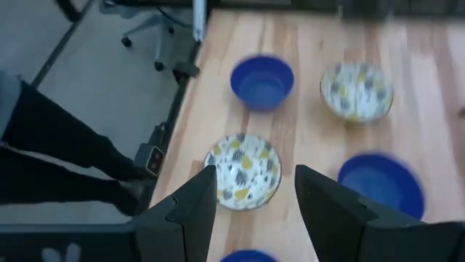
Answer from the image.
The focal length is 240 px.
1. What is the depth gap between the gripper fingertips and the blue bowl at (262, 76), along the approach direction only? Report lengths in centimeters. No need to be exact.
Roughly 40 cm ahead of the tips.
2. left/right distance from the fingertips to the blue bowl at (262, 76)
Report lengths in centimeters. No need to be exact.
5 cm to the right, roughly.
